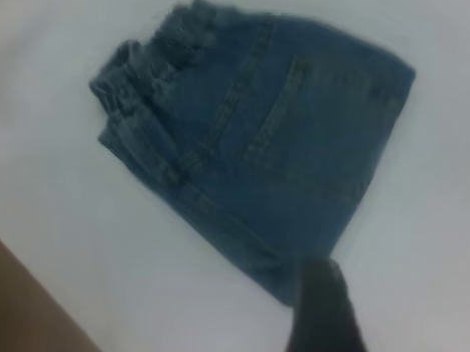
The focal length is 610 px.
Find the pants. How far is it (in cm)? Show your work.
Position in the image: (267, 147)
Endpoints: (155, 32), (361, 197)
Size in pixels = √((361 - 155)² + (197 - 32)²) = 264 px
Physical size ≈ 26.3 cm
Distance from the camera = focal length × physical size / size in pixels = 610 × 26.3 / 264 = 60.8 cm
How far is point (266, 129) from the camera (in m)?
0.596
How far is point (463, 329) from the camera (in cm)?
53.8
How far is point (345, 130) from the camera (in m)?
0.598
